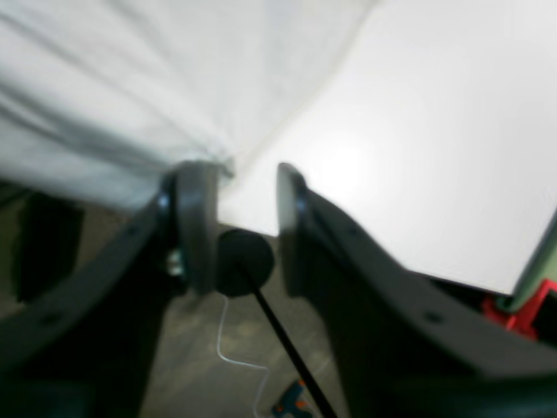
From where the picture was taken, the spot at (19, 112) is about 10.4 centimetres away.
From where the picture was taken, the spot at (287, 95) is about 13.9 centimetres away.
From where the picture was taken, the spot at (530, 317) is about 22.6 centimetres away.
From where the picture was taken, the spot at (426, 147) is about 17.3 centimetres away.
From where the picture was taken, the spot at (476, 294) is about 22.9 centimetres away.
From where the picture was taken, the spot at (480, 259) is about 21.0 centimetres away.
